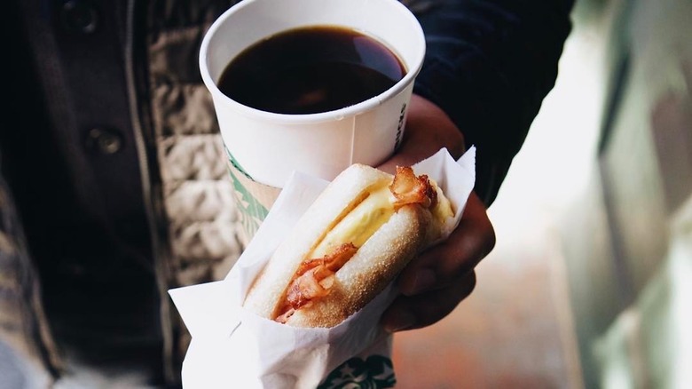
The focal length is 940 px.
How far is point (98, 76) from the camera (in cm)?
51.8
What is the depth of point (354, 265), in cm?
36.4
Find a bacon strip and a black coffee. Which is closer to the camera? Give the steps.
Bacon strip: pixel (314, 280), depth: about 35.9 cm
Black coffee: pixel (310, 70), depth: about 39.8 cm
Compare the depths: 35.9 < 39.8
Answer: bacon strip
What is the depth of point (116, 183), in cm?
56.3
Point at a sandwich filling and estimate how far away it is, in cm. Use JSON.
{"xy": [358, 234], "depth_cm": 36.7}
